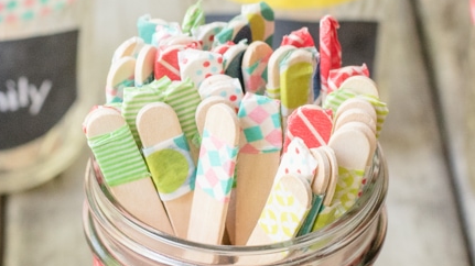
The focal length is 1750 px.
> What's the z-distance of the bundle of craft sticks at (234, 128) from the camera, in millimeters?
405 mm.
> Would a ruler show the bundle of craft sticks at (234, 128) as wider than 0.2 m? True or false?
False.
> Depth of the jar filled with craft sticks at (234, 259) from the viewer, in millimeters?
417 mm.
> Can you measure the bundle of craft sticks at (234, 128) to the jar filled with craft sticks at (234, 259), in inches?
1.3 in.
